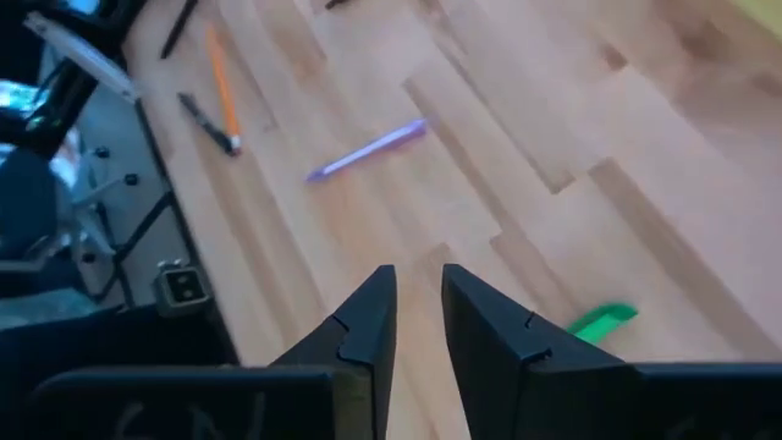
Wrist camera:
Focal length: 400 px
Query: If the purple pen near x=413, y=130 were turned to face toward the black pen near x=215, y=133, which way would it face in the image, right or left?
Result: left
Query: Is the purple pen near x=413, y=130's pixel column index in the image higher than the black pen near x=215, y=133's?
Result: yes
